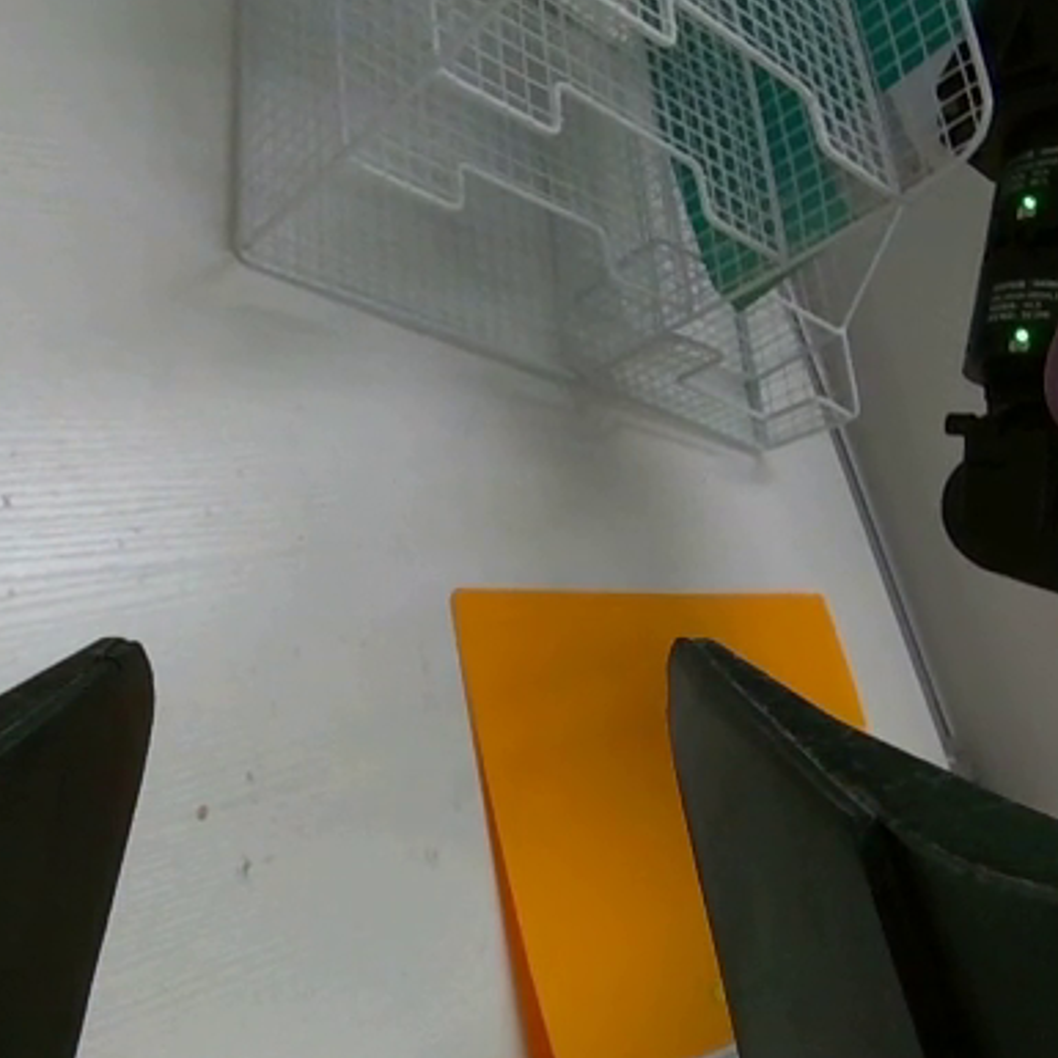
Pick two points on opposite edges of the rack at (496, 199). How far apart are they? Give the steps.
Real span: about 33.1 cm
Opposite edges: (232, 159), (960, 159)
Apparent span = 960 - 232 = 728 px
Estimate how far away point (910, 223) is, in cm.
82.0
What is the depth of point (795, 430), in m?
0.771
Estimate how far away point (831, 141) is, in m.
0.447
